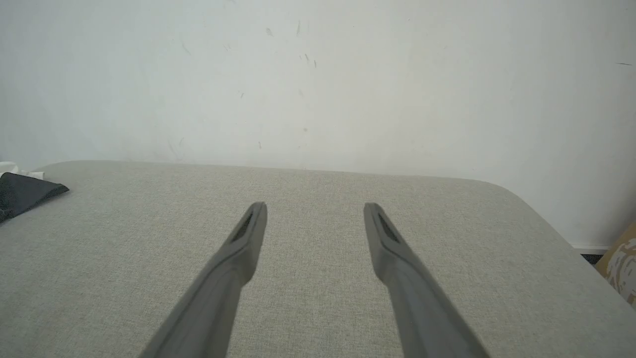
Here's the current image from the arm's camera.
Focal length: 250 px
- depth of the surface at (162, 276): 267 mm
- lens-to-surface at (537, 19) distance: 434 mm
- point-to-point distance the surface at (69, 17)–the surface at (88, 123): 272 mm
- distant one of the surface at (69, 17), the surface at (342, 224): The surface at (69, 17)
